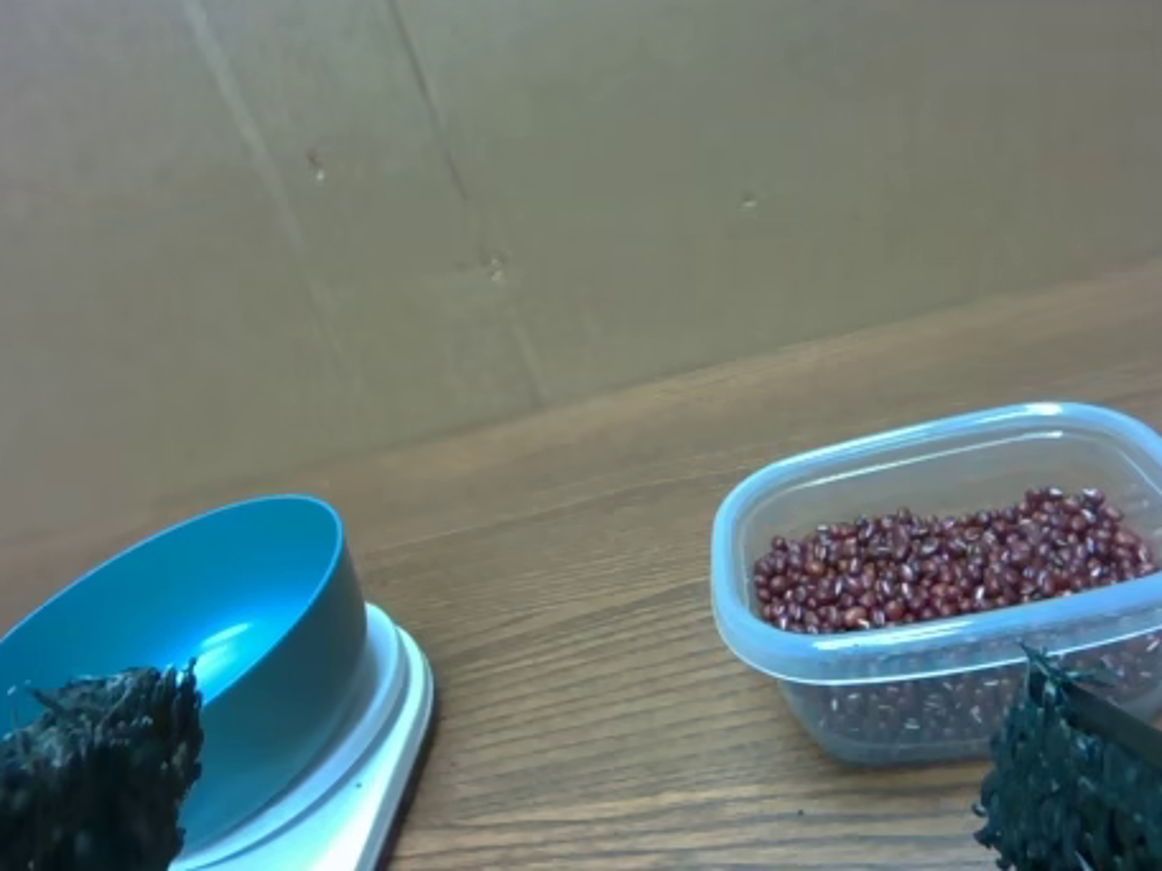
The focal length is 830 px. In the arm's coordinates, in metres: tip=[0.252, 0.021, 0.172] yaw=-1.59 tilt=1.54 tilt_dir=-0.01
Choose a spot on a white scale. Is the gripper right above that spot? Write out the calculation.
White scale: pixel (322, 828)
Going straight down, the gripper lands: below the image
Error right in the image ~ -0.166 m
Error up in the image ~ 0.139 m
Image right, in the arm's axes = (cos(yaw), sin(yaw)) = (cos(-1.59), sin(-1.59)) = (-0.019, -1.000)
Image up, in the arm's axes = (-sin(yaw), cos(yaw)) = (1.000, -0.019)
Move = error right * image right + error up * image up = -0.166 * (-0.019, -1.000) + 0.139 * (1.000, -0.019) = (0.142, 0.163) m
Target = tip + move = (0.252, 0.021) + (0.142, 0.163) = (0.394, 0.184) m
Length of the move = sqrt(0.142**2 + 0.163**2) = 0.216 m
Lined up (within 0.02 m)? 0.216 >= 0.02, so no
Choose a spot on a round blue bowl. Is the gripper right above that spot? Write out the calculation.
Round blue bowl: pixel (233, 594)
Going straight down, the gripper lands: below the image
Error right in the image ~ -0.233 m
Error up in the image ~ 0.253 m
Image right, in the arm's axes = (cos(yaw), sin(yaw)) = (cos(-1.59), sin(-1.59)) = (-0.019, -1.000)
Image up, in the arm's axes = (-sin(yaw), cos(yaw)) = (1.000, -0.019)
Move = error right * image right + error up * image up = -0.233 * (-0.019, -1.000) + 0.253 * (1.000, -0.019) = (0.257, 0.228) m
Target = tip + move = (0.252, 0.021) + (0.257, 0.228) = (0.509, 0.249) m
Length of the move = sqrt(0.257**2 + 0.228**2) = 0.344 m
Lined up (within 0.02 m)? 0.344 >= 0.02, so no
